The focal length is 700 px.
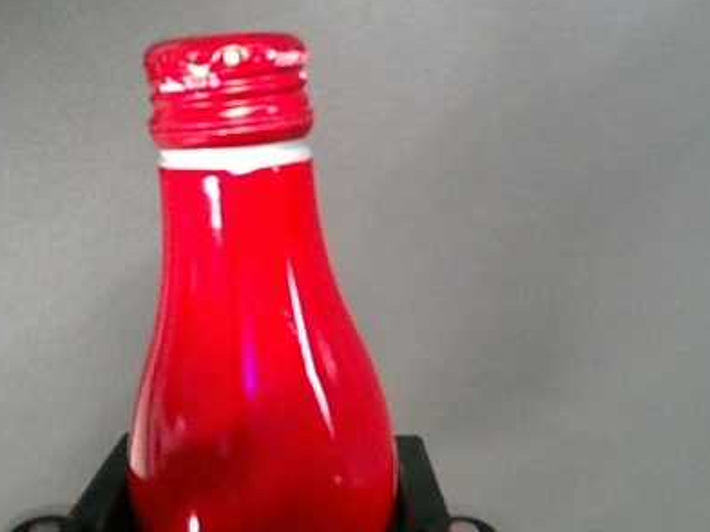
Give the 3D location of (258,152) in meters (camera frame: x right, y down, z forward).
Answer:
(-0.016, -0.019, 0.114)

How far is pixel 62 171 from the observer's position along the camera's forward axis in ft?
0.92

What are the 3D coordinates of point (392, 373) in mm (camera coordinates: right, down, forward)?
(16, 48, 319)

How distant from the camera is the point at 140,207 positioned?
0.940 ft

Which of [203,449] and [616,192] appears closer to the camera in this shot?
[203,449]

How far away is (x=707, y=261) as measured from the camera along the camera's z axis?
328 mm

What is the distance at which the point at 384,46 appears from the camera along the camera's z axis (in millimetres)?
287

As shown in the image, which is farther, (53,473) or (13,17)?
(53,473)

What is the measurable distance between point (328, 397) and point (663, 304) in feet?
0.83

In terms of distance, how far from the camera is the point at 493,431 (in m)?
0.33

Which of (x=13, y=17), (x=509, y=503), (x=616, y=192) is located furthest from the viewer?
(x=509, y=503)

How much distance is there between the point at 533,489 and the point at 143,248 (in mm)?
213

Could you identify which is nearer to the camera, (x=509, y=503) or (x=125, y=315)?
(x=125, y=315)

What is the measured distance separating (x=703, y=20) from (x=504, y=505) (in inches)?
9.30

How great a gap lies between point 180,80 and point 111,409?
0.23 meters

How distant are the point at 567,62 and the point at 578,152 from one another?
0.04 meters

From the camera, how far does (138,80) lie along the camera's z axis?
27.6cm

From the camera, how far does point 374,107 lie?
0.29m

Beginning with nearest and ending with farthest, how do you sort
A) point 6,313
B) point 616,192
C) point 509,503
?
point 6,313
point 616,192
point 509,503

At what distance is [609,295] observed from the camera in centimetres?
32.5

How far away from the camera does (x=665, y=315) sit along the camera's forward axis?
331 millimetres

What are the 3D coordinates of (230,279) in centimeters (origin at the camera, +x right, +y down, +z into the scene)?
(-2.1, 0.2, 11.6)

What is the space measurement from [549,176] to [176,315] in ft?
0.74
